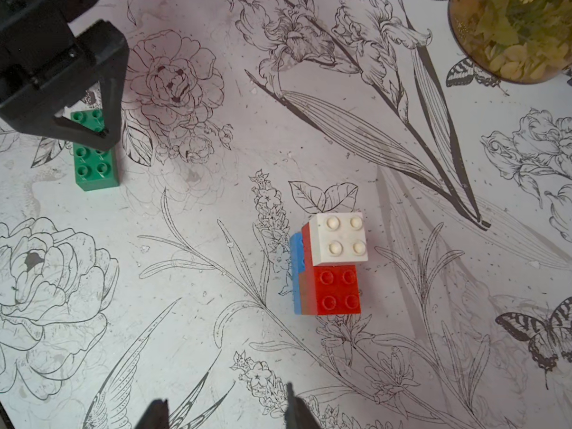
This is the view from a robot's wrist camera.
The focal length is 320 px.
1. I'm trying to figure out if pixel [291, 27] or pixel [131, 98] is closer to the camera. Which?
It's pixel [131, 98].
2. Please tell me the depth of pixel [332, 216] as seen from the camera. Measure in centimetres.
The camera is 22.4cm from pixel [332, 216].
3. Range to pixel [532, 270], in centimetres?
Roughly 34.5cm from the viewpoint.
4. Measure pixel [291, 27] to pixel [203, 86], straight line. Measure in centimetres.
~11.4cm
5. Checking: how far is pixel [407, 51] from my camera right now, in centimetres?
About 38.1cm.
